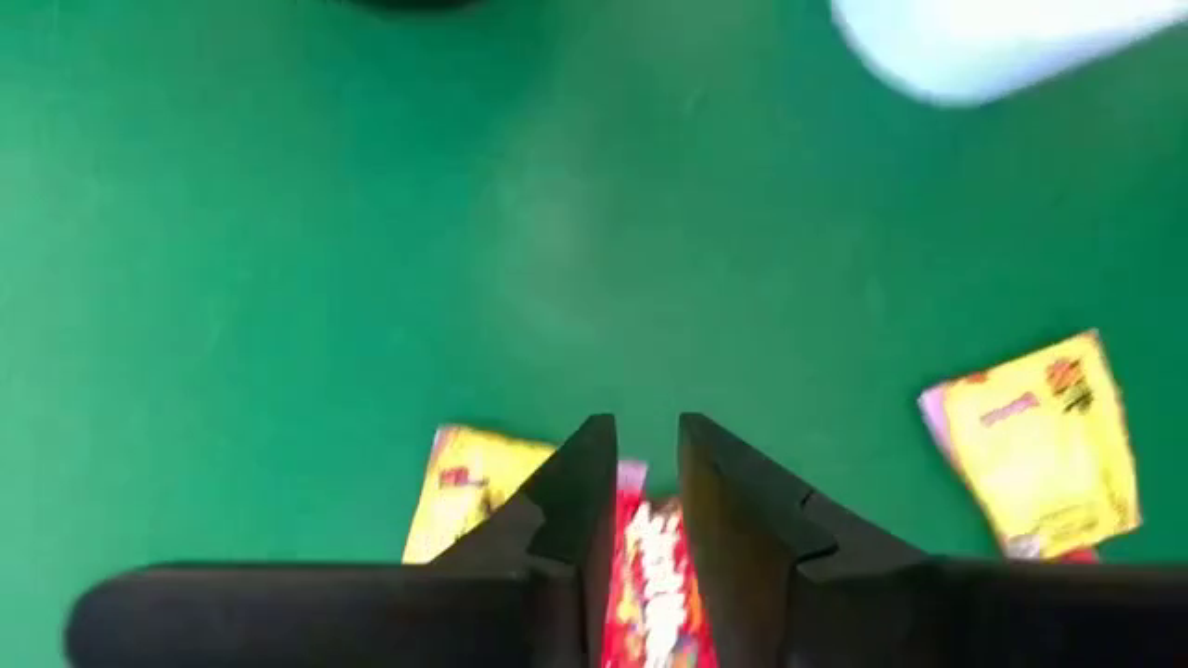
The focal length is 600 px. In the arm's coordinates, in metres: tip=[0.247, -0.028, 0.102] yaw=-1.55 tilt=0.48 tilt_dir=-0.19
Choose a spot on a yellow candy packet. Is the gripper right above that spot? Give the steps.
Yellow candy packet: at (1025, 420)
Spot straight below the gripper: (593, 427)
Offset right in the picture: about 0.165 m
Offset up in the picture: about 0.003 m
Picture right, in the arm's axes = (cos(yaw), sin(yaw)) = (cos(-1.55), sin(-1.55)) = (0.021, -1.000)
Picture up, in the arm's axes = (-sin(yaw), cos(yaw)) = (1.000, 0.021)
Move = offset right * picture right + offset up * picture up = 0.165 * (0.021, -1.000) + 0.003 * (1.000, 0.021) = (0.006, -0.165) m
New position = tip + move = (0.247, -0.028) + (0.006, -0.165) = (0.253, -0.193) m
Distance to move = sqrt(0.006^2 + (-0.165)^2) = 0.165 m
Lined up (within 0.02 m)? 0.165 >= 0.02, so no
